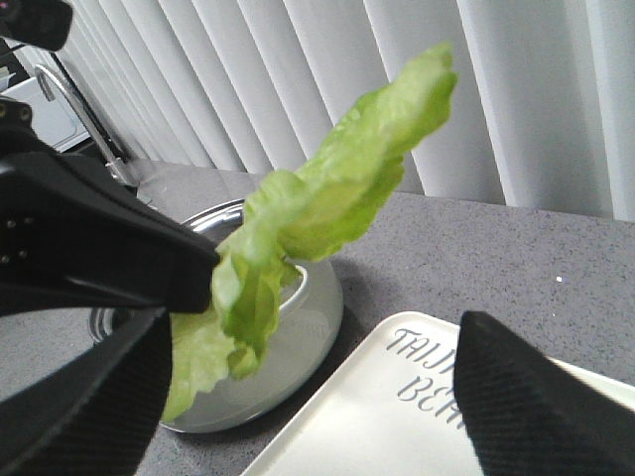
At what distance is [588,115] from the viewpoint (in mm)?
521

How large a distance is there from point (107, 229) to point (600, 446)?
0.152m

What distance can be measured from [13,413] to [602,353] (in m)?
0.423

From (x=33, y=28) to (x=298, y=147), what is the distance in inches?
28.28

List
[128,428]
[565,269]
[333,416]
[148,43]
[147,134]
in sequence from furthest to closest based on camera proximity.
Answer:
[147,134]
[148,43]
[565,269]
[333,416]
[128,428]

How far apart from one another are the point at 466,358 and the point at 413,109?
68 mm

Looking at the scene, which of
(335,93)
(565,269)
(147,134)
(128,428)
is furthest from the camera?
(147,134)

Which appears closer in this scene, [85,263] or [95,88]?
[85,263]

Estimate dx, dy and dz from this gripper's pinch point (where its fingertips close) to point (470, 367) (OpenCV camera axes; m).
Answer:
(0.034, 0.002, -0.010)

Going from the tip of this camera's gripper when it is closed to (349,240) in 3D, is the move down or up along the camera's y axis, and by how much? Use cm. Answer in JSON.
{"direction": "up", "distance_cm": 2.5}

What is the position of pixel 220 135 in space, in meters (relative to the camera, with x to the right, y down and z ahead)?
(-0.217, -0.198, 1.100)

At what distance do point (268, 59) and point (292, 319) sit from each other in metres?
0.498

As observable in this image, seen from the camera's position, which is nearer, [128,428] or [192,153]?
[128,428]

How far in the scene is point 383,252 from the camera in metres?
0.636

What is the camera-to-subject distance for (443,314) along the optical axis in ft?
1.632

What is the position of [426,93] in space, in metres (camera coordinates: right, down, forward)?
(0.030, -0.036, 0.138)

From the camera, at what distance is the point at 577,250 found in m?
0.505

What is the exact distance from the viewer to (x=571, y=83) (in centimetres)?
51.8

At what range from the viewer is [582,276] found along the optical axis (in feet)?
1.546

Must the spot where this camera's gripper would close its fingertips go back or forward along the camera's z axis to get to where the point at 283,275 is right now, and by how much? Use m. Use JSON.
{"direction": "forward", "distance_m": 0.021}

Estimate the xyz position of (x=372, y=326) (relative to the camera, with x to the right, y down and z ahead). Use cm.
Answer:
(5.8, 10.9, 52.3)

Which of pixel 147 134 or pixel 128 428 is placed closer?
pixel 128 428

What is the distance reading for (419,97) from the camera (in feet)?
0.454

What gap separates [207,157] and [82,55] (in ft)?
1.529

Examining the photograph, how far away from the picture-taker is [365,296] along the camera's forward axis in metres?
0.571

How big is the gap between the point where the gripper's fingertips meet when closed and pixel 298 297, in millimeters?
288

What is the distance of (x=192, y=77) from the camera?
1008 millimetres
